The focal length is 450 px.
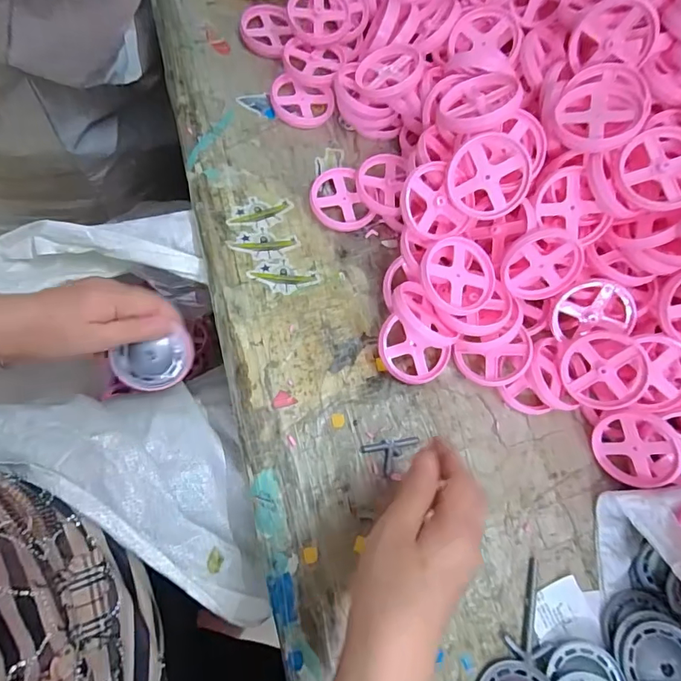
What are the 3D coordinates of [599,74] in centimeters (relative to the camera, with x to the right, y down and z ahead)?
(22.1, -22.7, 38.5)

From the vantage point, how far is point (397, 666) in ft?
0.71

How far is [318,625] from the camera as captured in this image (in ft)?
1.04

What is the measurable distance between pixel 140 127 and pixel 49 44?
0.27m

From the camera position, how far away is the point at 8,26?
38.3 centimetres

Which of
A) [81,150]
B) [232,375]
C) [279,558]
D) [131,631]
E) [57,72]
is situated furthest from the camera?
[81,150]

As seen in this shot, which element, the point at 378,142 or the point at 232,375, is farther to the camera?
the point at 378,142

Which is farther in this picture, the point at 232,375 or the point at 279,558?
the point at 232,375

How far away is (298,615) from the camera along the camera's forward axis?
1.039 ft

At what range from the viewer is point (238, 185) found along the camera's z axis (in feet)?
1.39

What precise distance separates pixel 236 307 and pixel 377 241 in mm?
147

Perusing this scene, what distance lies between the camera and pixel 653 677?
0.33 meters

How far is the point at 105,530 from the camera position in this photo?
0.30 meters

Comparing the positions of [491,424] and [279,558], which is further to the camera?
[491,424]

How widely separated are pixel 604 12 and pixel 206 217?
38.7cm

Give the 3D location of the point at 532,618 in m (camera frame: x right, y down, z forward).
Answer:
(0.146, 0.211, 0.343)

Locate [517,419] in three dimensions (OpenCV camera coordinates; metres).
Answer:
(0.156, 0.070, 0.400)

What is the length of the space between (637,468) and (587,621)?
0.418 ft

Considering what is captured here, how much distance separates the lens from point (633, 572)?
1.196ft

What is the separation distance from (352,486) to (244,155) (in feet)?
1.06

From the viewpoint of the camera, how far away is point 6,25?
1.254ft

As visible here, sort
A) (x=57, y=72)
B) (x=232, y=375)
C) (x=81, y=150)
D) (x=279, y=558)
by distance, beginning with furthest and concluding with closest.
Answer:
(x=81, y=150) → (x=57, y=72) → (x=232, y=375) → (x=279, y=558)

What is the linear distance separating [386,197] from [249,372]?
0.691ft
